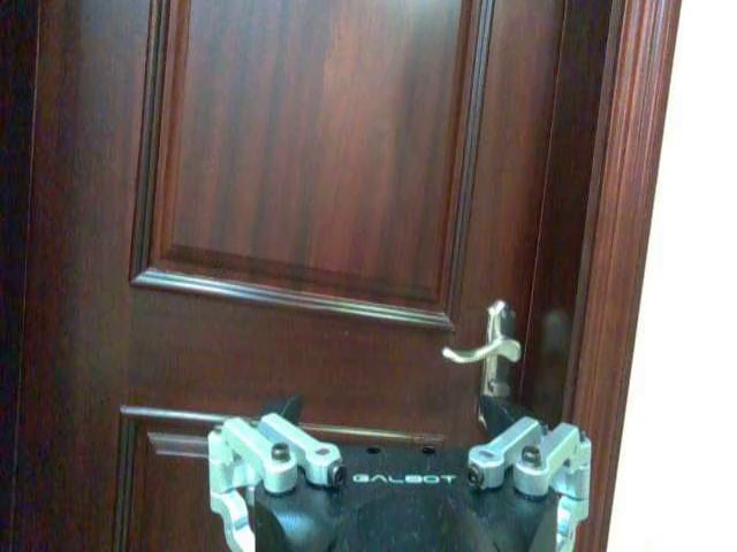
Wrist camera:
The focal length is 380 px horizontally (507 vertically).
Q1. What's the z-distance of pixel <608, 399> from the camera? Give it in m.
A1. 0.476

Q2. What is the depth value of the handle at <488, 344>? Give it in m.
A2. 0.538

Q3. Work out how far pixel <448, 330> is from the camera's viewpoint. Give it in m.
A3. 0.566

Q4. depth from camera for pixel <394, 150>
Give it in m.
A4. 0.542

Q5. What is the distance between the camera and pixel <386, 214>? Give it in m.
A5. 0.545

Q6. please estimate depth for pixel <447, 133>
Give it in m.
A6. 0.554

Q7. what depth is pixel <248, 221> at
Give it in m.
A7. 0.514

